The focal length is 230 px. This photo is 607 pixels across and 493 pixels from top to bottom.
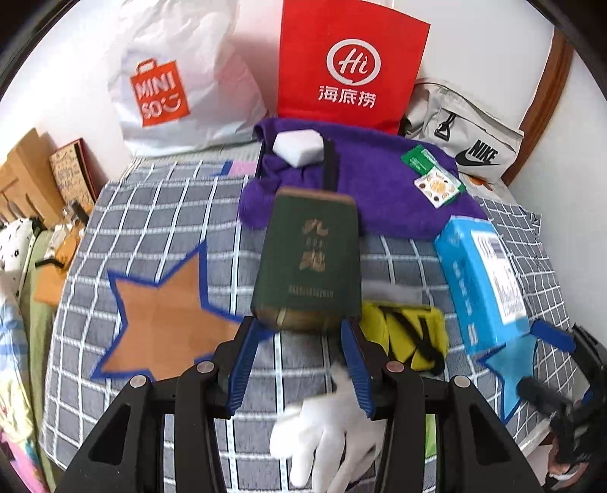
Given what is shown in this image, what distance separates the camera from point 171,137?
0.280 metres

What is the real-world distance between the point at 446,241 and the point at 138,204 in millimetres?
408

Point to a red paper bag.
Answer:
(349, 64)

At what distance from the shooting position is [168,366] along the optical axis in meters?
0.173

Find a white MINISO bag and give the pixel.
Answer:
[175, 76]

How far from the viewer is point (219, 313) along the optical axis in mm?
207

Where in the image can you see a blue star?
[519, 363]

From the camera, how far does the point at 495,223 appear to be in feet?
1.068

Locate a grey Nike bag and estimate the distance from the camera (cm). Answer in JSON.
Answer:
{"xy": [466, 137], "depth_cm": 32.5}

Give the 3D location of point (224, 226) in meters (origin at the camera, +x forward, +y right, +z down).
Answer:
(0.256, -0.086, -0.042)

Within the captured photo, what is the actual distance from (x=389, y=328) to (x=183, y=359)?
184 mm

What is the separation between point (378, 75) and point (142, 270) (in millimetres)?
432

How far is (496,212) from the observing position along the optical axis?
13.87 inches

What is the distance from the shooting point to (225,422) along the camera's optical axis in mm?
156

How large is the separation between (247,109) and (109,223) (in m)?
0.265

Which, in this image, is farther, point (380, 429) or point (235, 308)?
point (235, 308)

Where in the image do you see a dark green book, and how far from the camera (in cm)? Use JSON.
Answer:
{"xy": [309, 261], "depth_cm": 17.3}

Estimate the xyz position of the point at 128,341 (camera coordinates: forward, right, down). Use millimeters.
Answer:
(177, -171, 78)

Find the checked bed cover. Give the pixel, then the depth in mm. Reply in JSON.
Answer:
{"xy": [167, 197], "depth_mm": 272}

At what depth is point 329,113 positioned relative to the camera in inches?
13.33

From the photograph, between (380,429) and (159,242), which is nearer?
(380,429)

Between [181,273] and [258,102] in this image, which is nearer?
[181,273]

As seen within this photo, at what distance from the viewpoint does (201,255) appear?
0.774ft
